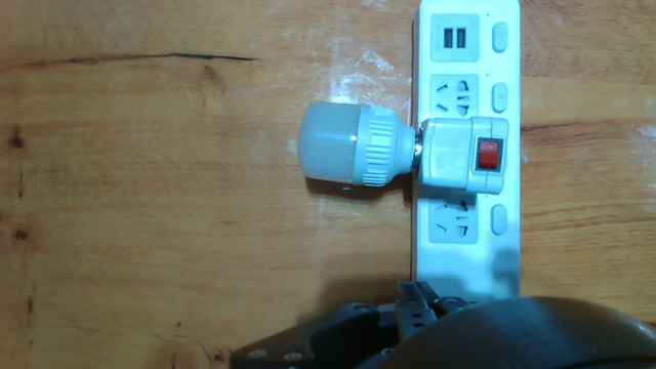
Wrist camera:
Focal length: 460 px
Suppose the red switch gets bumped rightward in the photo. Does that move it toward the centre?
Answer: No.
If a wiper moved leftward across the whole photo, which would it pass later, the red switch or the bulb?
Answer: The bulb.
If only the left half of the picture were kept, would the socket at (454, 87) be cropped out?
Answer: Yes.
